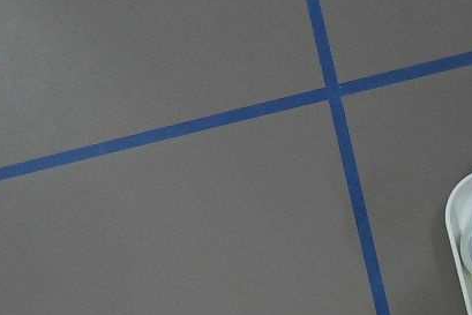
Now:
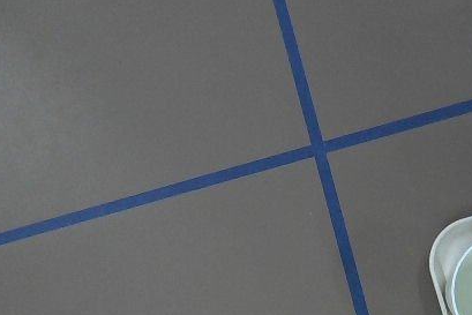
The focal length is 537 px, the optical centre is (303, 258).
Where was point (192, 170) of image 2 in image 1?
[198, 109]
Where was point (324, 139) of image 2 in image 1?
[340, 81]
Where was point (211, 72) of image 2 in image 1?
[222, 5]
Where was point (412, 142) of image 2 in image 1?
[432, 88]
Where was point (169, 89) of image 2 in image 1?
[176, 22]
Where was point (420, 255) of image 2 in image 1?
[435, 207]
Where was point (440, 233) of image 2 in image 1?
[457, 184]
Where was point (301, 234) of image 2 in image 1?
[312, 181]
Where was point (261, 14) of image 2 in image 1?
out of view
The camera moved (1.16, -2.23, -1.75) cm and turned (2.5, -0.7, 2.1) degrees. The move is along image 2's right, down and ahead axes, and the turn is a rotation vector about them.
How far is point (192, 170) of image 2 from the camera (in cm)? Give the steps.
Same point in image 1: (198, 109)
Lens distortion: small
Without the rotation = (198, 109) rotated by (-2.5, 0.7, -2.1) degrees = (201, 138)
Shift in y = 138 − 170 = -32 px
Pixels from centre = 138 − 258 = -120 px
Depth = (focal length × move down − pixels from centre × move ahead) ÷ shift = (537 × (-2.23) − (-120) × (-1.75)) ÷ (-32) = (-1197.51 − 210) ÷ (-32) = -1407.51 ÷ (-32) = 44.0 cm
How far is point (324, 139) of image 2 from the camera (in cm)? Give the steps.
Same point in image 1: (340, 81)
Lens distortion: small
Without the rotation = (340, 81) rotated by (-2.5, 0.7, -2.1) degrees = (340, 105)
Shift in y = 105 − 139 = -34 px
Pixels from centre = 105 − 258 = -153 px
Depth = (focal length × move down − pixels from centre × move ahead) ÷ shift = (537 × (-2.23) − (-153) × (-1.75)) ÷ (-34) = (-1197.51 − 267.75) ÷ (-34) = -1465.26 ÷ (-34) = 43.1 cm
